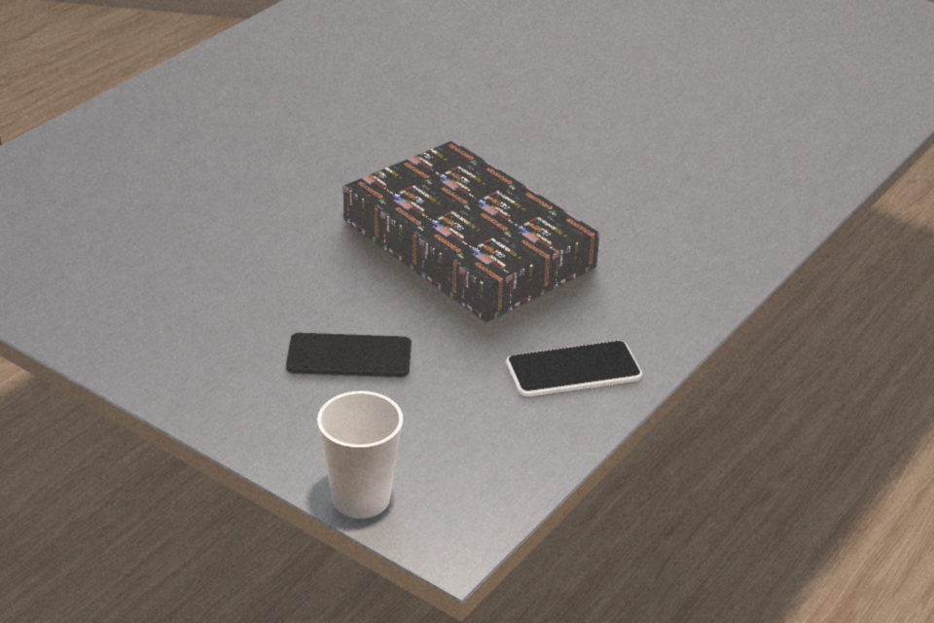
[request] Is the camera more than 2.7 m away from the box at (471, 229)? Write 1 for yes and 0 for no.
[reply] 0
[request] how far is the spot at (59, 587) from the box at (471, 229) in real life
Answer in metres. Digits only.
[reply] 1.13
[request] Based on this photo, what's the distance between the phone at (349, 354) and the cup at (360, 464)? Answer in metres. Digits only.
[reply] 0.28
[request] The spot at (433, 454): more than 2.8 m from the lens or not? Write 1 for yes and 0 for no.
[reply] 0
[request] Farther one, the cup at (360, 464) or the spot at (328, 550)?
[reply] spot at (328, 550)
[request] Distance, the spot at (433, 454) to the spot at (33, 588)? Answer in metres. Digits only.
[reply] 1.21
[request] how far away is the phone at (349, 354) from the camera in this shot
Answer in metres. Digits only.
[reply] 1.86
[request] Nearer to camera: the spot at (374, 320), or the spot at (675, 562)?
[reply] spot at (374, 320)
